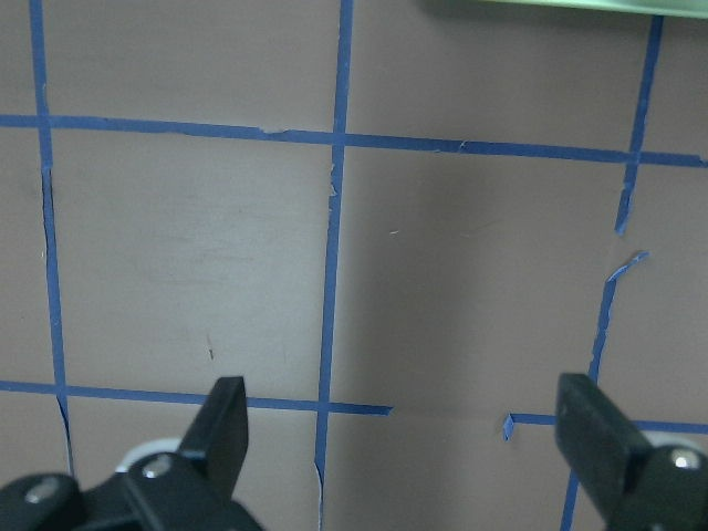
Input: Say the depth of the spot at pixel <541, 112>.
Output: about 41.2 cm
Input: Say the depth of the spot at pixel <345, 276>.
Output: about 44.4 cm
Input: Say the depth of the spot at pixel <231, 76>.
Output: about 40.9 cm
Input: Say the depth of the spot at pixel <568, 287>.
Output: about 44.4 cm
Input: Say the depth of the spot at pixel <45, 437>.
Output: about 48.2 cm
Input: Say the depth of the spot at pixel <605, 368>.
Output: about 46.0 cm
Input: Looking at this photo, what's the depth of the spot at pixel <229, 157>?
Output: about 42.2 cm
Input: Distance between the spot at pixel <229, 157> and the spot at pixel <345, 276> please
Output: about 13.7 cm
